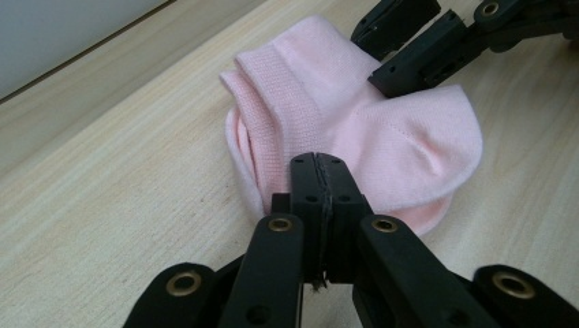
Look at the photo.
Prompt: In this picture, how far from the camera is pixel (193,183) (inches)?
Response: It's 4.9 inches away.

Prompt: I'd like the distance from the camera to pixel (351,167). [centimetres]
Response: 10.0 centimetres, roughly.

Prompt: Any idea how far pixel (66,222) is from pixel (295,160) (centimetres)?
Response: Looks like 9.6 centimetres.

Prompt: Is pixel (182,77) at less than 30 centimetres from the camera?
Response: yes

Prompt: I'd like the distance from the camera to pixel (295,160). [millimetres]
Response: Roughly 84 millimetres from the viewpoint.

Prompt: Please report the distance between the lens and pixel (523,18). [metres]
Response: About 0.101 metres.

